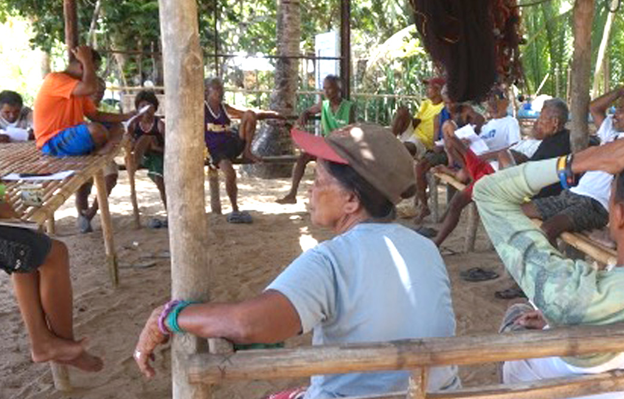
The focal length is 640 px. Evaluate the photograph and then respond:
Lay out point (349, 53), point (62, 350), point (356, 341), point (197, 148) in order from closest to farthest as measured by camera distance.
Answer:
point (356, 341)
point (197, 148)
point (62, 350)
point (349, 53)

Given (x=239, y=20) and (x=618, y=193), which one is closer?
(x=618, y=193)

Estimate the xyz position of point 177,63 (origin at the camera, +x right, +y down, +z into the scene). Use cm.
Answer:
(-37, -38, 183)

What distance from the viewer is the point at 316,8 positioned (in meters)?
15.2

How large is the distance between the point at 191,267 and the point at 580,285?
1074 mm

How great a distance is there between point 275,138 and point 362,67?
25.0ft

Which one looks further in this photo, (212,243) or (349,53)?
(349,53)

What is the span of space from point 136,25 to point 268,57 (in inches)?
91.2

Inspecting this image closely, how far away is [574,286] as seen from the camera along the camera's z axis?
64.4 inches

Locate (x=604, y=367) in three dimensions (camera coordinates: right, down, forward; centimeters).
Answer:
(77, 44, 162)

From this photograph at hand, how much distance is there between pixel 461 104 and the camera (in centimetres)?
614

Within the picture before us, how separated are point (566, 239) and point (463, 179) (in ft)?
5.64

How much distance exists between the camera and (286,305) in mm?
1442

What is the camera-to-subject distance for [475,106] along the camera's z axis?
734 cm

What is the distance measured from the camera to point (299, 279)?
4.86ft

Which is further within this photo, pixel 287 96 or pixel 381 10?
pixel 381 10

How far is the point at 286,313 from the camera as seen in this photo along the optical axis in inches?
56.7

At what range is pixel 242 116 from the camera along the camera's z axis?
7.08 meters

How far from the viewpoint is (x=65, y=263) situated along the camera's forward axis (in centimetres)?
298

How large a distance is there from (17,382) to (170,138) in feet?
7.64

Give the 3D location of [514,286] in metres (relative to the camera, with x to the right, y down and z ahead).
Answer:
(1.51, 0.65, 4.66)

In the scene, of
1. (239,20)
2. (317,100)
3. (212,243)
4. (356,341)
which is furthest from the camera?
(239,20)

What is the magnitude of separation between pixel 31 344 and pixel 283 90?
21.2 feet
